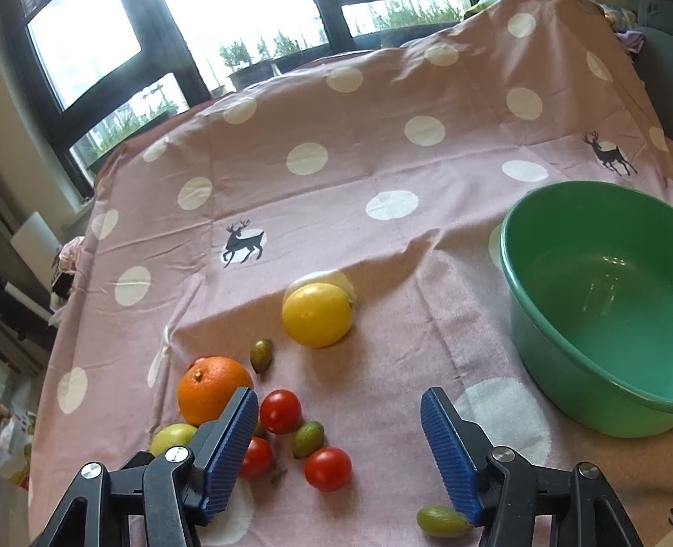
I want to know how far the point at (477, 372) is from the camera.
Around 6.6 inches.
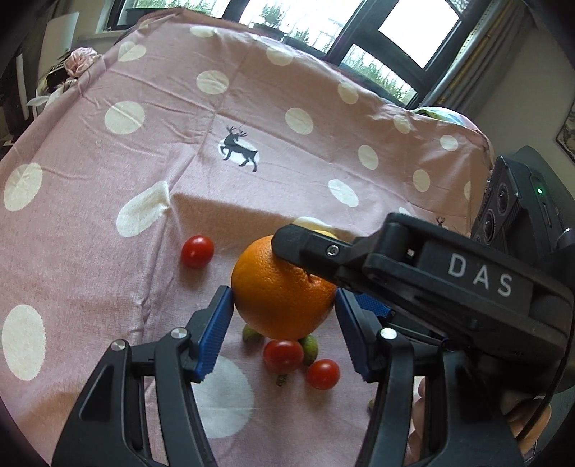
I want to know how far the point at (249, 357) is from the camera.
Around 6.2 inches.
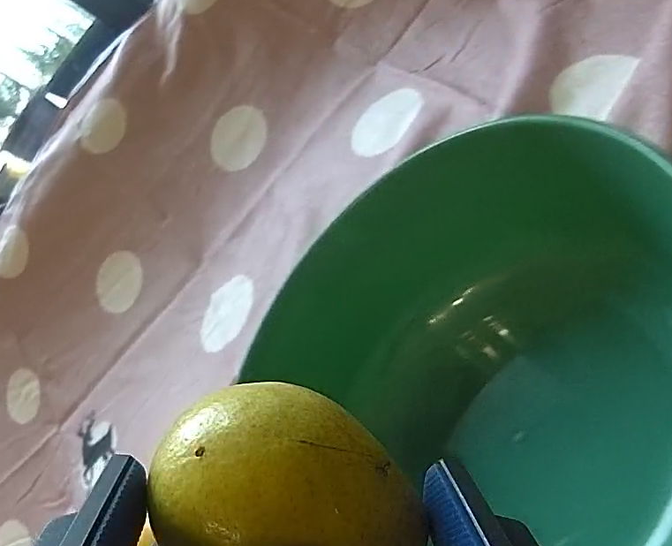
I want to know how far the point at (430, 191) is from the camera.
Around 8.9 inches.
